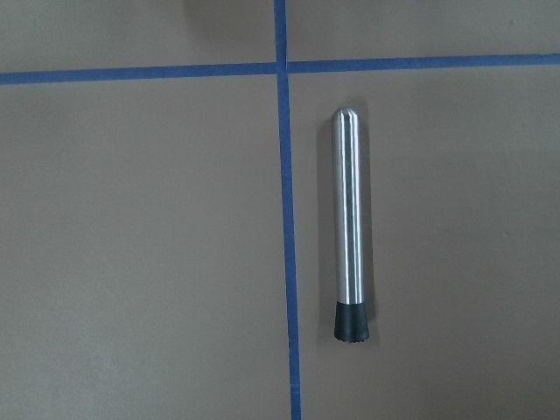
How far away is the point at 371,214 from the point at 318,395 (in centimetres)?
18.8

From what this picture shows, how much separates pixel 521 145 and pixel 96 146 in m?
0.389

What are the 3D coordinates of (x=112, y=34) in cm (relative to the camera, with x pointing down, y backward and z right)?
(-15.3, -35.0, -14.5)

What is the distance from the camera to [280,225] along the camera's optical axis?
14.92 inches

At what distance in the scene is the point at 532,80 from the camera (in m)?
0.369

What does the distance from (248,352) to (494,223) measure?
0.873 feet

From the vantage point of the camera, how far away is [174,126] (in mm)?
363

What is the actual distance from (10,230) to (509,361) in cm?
49.6

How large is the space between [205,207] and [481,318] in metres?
0.289

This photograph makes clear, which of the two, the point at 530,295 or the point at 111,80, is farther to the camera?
the point at 530,295

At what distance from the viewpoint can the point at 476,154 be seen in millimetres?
377

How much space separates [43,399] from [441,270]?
406mm

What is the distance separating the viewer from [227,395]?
1.315ft

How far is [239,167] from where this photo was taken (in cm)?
37.0

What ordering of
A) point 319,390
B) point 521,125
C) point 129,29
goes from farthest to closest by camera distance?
point 319,390 > point 521,125 > point 129,29

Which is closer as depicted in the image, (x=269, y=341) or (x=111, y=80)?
(x=111, y=80)

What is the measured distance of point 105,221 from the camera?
1.222ft

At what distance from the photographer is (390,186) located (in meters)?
0.378

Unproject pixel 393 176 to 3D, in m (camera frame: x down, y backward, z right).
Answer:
(-0.033, -0.377, 0.104)

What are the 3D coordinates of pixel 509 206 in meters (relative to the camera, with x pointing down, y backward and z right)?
(-0.006, -0.385, 0.217)

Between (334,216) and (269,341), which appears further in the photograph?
(269,341)

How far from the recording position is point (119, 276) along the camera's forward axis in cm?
38.0

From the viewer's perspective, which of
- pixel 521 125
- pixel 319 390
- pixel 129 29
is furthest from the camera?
pixel 319 390
